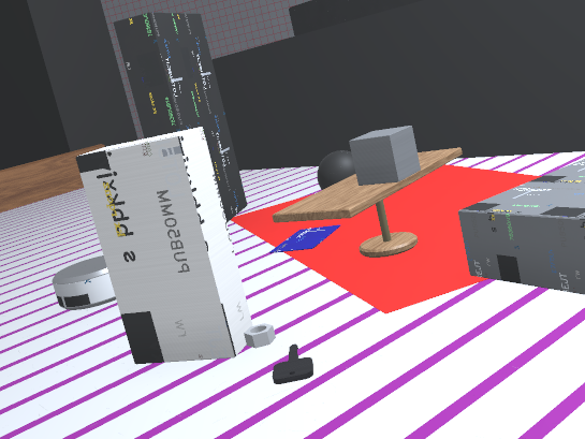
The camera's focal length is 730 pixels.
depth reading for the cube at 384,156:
650 mm
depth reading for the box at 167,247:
521 mm
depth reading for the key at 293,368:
477 mm
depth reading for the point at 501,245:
544 mm
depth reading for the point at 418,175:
681 mm
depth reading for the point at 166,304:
535 mm
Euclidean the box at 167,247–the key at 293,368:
126 mm
